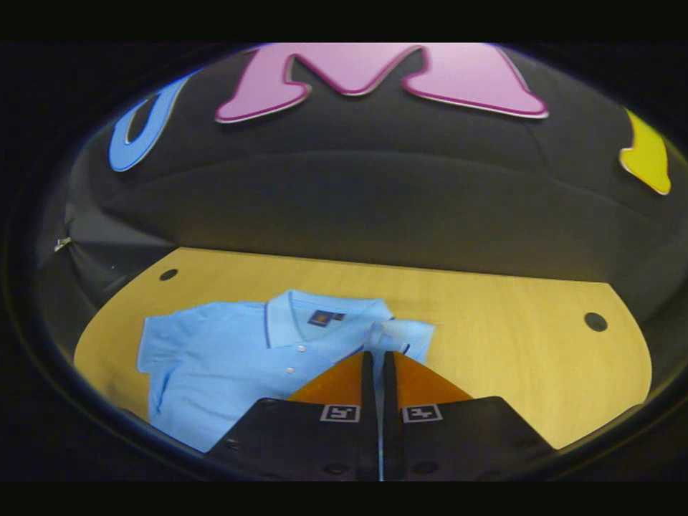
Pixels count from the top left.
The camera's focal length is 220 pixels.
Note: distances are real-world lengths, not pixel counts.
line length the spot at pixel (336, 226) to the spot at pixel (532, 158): 12.5 in
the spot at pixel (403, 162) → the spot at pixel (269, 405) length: 10.9 in
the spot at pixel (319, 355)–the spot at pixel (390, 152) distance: 11.2 in
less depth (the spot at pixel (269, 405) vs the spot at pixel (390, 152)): The spot at pixel (269, 405)
